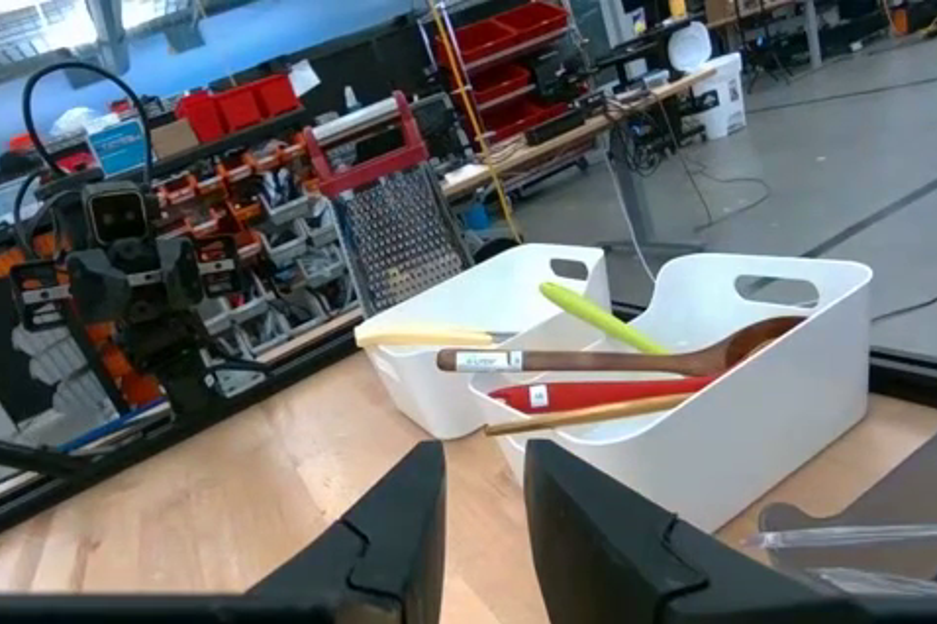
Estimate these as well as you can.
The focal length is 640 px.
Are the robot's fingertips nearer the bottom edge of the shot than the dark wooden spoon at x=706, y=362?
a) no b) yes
b

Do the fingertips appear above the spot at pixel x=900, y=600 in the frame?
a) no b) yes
b

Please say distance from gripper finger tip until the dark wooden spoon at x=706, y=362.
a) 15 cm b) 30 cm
b

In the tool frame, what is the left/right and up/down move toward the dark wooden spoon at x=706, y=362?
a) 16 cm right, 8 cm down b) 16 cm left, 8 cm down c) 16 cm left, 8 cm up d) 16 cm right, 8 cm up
a

